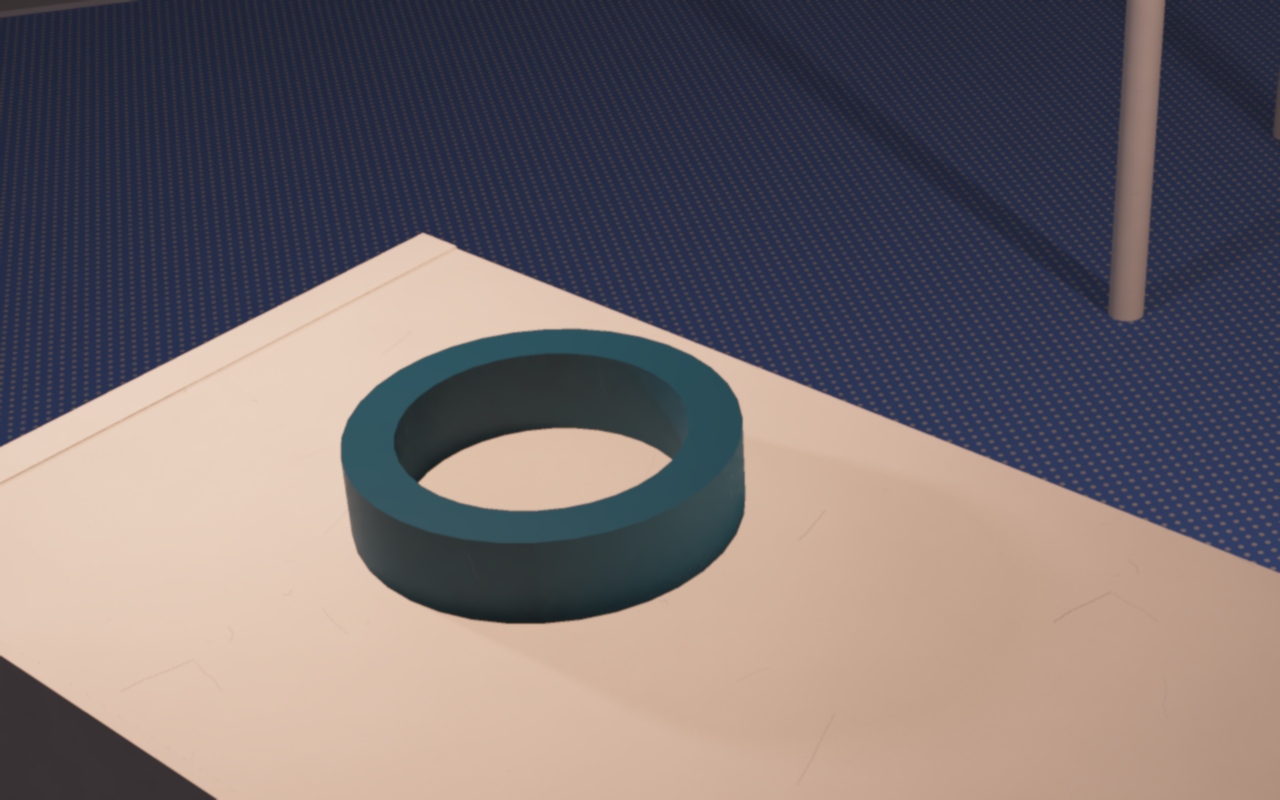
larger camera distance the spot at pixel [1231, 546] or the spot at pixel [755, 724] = The spot at pixel [1231, 546]
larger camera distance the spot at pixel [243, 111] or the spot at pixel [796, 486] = The spot at pixel [243, 111]
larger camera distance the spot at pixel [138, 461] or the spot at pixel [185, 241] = The spot at pixel [185, 241]
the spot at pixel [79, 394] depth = 6 ft
